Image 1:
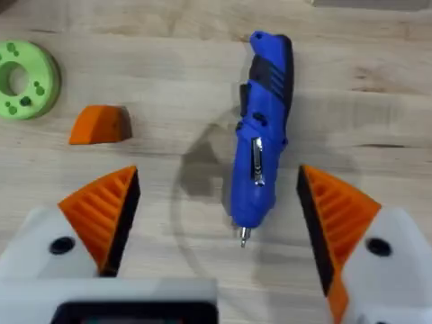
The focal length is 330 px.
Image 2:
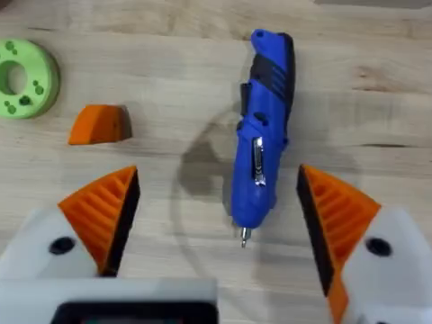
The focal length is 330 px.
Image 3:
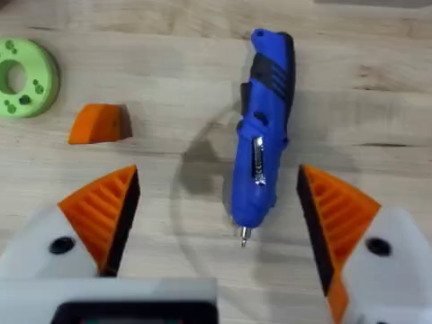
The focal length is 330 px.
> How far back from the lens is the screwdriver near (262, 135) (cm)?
32.6 centimetres
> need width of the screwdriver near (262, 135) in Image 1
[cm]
5.1 centimetres
